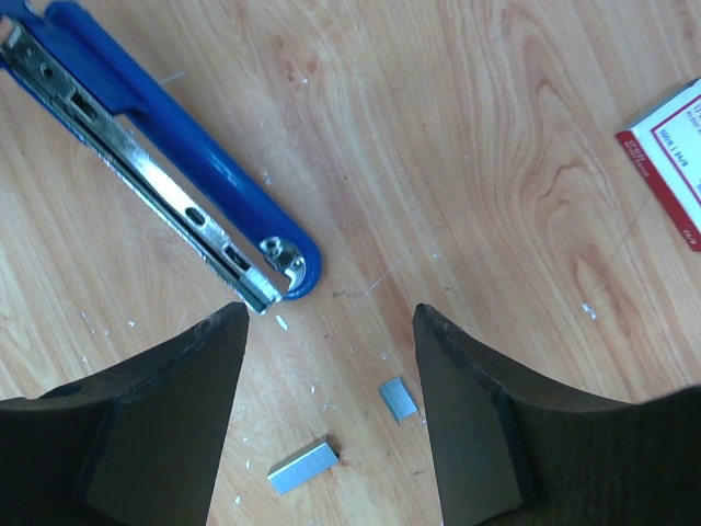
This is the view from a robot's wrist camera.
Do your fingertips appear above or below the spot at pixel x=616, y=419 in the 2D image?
In the 2D image, the fingertips are above the spot at pixel x=616, y=419.
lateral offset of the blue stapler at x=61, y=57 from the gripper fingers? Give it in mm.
Maybe 95 mm left.
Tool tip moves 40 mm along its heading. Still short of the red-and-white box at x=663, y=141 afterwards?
Yes.
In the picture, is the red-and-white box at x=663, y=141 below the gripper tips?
No.
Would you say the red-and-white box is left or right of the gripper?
Right, I think.
